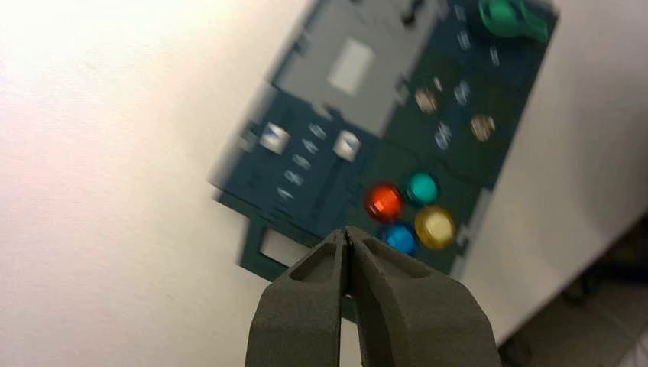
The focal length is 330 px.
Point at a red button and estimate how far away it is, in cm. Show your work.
Pixel: (383, 199)
Opposite edges: (384, 183), (384, 222)
Apparent size = 222 - 183 = 39 px
Actual size ~ 3.1 cm
Distance = focal length * actual size / apparent size = 330 * 3.1 / 39 = 26.2 cm
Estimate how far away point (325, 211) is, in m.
0.270
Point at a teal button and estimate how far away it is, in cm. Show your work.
Pixel: (422, 190)
Opposite edges: (422, 173), (422, 204)
Apparent size = 204 - 173 = 31 px
Actual size ~ 2.6 cm
Distance = focal length * actual size / apparent size = 330 * 2.6 / 31 = 27.7 cm
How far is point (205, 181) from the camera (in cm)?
35.5
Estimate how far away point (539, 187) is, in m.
0.376
